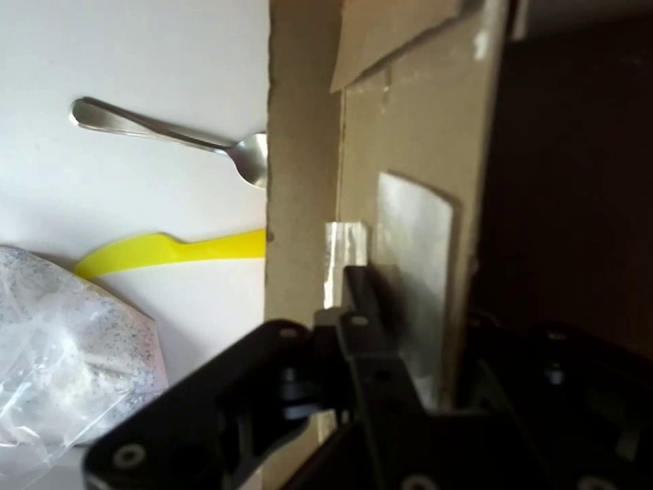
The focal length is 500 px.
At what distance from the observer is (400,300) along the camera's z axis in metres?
0.140

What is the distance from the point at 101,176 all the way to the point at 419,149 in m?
0.281

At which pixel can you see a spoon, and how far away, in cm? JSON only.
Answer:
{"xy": [159, 131], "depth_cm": 33.2}

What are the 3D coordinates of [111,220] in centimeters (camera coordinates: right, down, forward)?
(-15.4, -1.8, 34.8)

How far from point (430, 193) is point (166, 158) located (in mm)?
261

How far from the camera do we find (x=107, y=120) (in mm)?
330

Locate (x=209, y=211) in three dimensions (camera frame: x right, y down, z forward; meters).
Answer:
(-0.083, -0.023, 0.346)

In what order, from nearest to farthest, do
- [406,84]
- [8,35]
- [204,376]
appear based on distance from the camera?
[204,376] < [406,84] < [8,35]

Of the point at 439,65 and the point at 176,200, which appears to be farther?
the point at 176,200

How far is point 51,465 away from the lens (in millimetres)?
362

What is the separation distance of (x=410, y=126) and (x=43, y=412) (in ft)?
1.138

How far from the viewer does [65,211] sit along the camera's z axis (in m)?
0.346

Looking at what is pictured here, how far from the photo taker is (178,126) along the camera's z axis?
0.331m

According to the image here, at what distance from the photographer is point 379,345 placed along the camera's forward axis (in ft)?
0.374

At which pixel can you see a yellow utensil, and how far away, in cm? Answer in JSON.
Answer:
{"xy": [159, 251], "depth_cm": 35.3}

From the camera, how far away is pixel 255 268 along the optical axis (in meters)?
0.356

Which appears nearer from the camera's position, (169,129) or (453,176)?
(453,176)

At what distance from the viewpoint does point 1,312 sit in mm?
325

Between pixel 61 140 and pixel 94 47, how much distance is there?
67 millimetres
